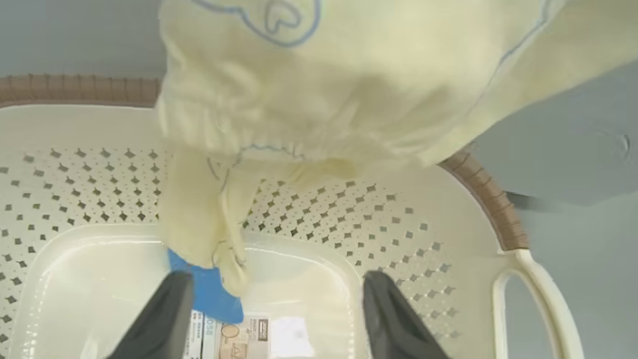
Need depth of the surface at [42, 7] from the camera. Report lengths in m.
I'd say 0.199 m.
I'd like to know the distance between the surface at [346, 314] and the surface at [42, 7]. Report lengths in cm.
That's roughly 26.9 cm.
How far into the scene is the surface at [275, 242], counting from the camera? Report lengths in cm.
Maybe 31.3 cm.
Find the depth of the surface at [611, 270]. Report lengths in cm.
About 43.3 cm.
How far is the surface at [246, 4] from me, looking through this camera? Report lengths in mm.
The surface at [246, 4] sits about 121 mm away.
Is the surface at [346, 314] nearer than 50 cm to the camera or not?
Yes
